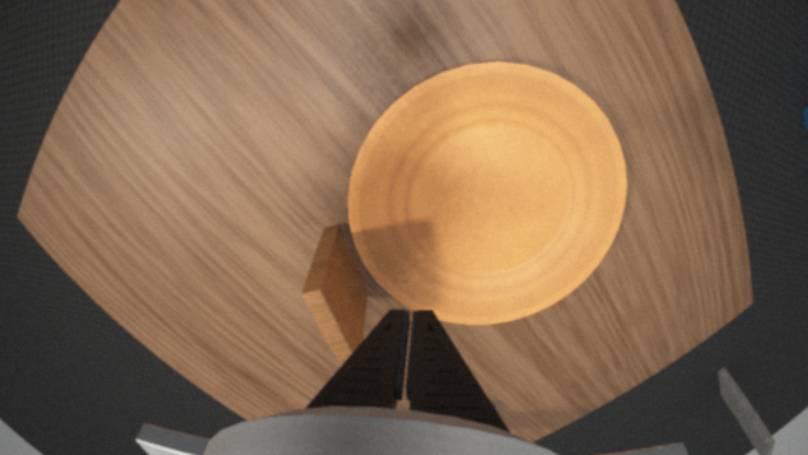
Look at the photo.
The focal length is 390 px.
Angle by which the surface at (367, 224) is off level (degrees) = 16 deg
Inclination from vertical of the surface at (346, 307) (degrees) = 0 deg
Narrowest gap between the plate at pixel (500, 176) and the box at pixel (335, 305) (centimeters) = 1.1 cm
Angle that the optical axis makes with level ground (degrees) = 63 deg
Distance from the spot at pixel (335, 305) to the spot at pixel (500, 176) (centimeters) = 16.6 cm
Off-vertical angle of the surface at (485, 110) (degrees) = 72 deg
